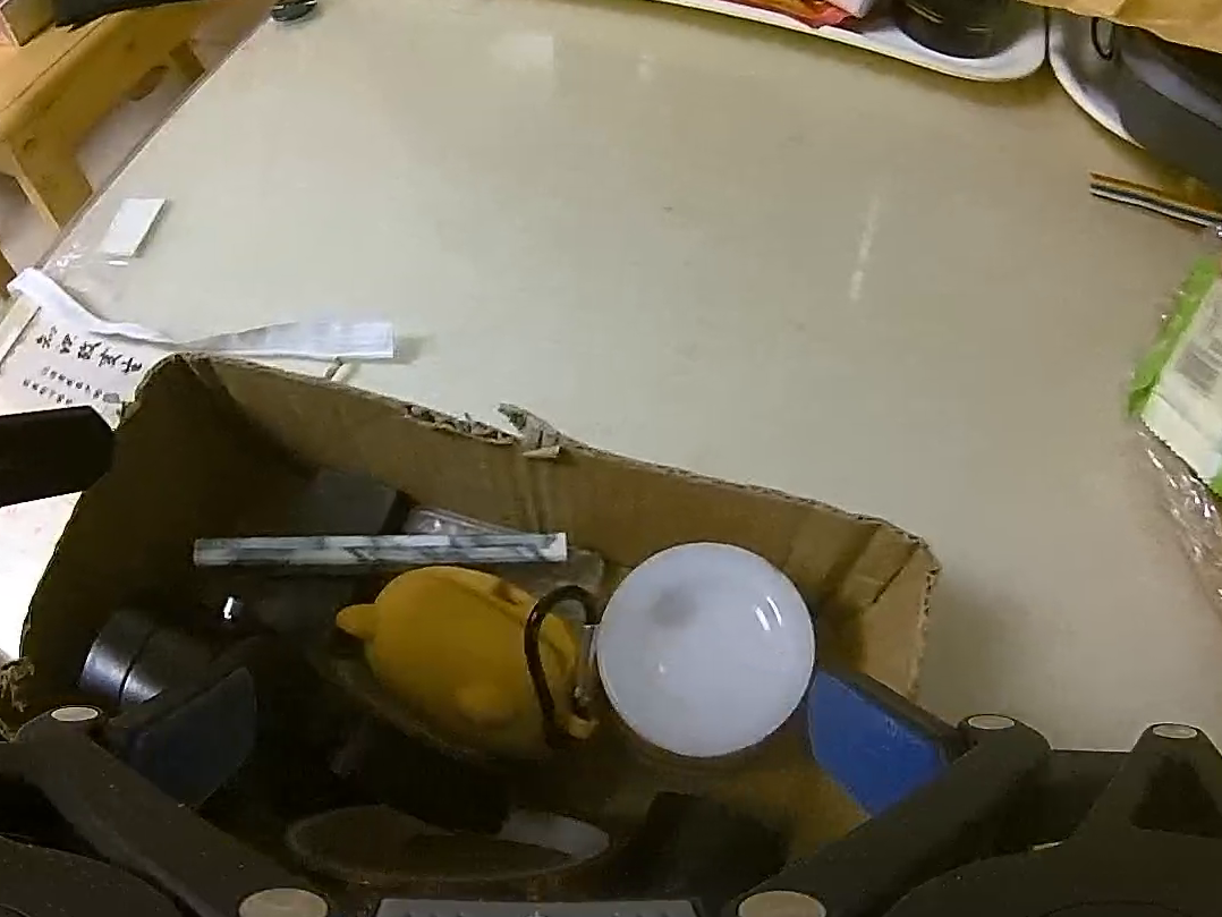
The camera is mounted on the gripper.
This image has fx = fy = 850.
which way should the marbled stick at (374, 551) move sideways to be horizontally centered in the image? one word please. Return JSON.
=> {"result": "right"}
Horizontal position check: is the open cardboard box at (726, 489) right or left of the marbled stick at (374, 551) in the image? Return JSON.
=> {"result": "right"}
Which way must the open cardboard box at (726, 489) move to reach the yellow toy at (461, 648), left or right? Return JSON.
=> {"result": "left"}
